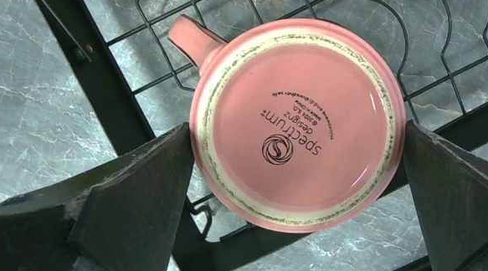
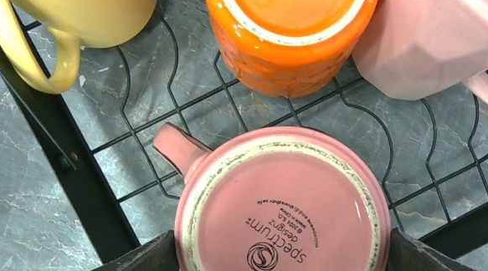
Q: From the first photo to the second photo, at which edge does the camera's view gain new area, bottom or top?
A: Top
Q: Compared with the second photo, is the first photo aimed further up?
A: No
